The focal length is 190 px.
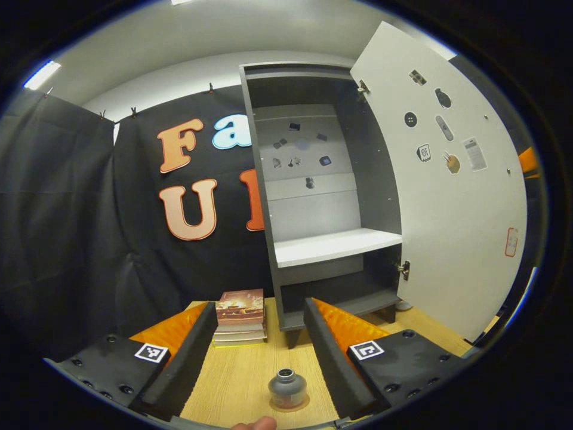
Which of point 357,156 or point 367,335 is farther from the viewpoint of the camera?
point 357,156

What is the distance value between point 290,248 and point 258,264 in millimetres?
388

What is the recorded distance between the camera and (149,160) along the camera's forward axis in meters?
0.842

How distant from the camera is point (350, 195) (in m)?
0.734

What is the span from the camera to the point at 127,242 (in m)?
0.766

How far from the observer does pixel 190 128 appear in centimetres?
87.8

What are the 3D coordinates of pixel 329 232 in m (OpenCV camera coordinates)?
(0.170, 0.077, 0.730)

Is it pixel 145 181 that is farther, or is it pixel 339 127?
pixel 145 181

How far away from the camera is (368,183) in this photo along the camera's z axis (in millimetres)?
634

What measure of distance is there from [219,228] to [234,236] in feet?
0.293

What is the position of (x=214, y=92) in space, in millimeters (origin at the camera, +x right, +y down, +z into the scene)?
(-410, -885, 901)

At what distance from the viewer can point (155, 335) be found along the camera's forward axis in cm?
7.0

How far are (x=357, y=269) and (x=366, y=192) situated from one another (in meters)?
0.350

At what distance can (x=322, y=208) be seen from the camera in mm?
726

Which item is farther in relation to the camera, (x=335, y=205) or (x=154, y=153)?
(x=154, y=153)

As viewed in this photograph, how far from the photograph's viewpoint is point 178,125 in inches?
34.27

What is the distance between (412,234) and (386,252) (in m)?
0.160

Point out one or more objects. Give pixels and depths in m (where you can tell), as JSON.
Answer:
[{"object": "table", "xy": [235, 382]}, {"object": "bare white shelf", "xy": [332, 245], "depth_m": 0.512}, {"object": "round brown coaster", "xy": [303, 404]}, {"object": "grey cabinet", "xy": [318, 196], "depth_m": 0.726}, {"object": "small grey bottle", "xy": [287, 386]}]
